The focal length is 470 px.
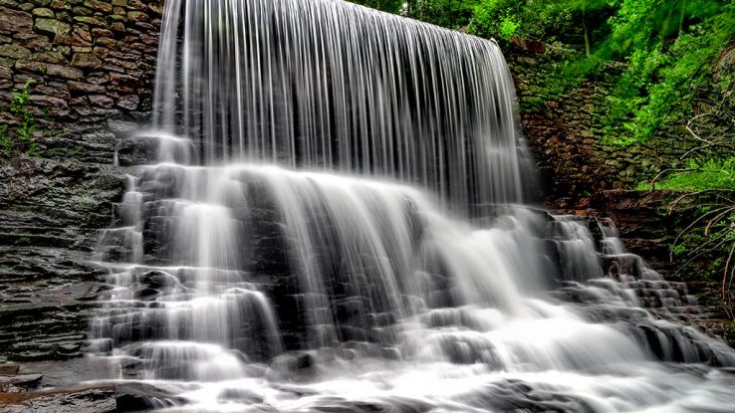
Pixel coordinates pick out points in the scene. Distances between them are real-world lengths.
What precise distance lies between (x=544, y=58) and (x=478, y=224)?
532 centimetres

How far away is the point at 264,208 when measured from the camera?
17.8 ft

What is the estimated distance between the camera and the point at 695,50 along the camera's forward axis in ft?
22.5

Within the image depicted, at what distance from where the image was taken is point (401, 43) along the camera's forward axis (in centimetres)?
936

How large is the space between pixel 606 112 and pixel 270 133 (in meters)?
8.42

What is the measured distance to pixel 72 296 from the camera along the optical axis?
4126mm

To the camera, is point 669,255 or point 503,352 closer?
point 503,352

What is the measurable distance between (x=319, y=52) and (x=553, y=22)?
27.7 feet

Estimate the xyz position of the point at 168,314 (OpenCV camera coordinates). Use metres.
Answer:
(-1.66, 0.92, 4.06)

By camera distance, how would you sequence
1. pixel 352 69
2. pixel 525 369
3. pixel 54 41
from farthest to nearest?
1. pixel 352 69
2. pixel 54 41
3. pixel 525 369

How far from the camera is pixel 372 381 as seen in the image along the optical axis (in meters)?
3.94

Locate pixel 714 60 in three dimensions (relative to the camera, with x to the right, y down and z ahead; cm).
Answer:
(658, -276, 855)

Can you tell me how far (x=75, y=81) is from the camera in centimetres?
660

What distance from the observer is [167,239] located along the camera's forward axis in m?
5.12

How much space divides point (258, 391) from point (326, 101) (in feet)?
19.2

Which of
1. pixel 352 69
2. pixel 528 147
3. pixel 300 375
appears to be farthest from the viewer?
pixel 528 147

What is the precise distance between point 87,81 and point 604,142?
1068 centimetres

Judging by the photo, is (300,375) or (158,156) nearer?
(300,375)

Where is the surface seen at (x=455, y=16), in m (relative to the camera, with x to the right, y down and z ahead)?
(2.55, -5.40, 13.31)

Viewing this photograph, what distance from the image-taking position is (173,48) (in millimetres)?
7287

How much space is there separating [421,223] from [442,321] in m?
1.81

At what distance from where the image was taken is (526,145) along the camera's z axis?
10.6 metres
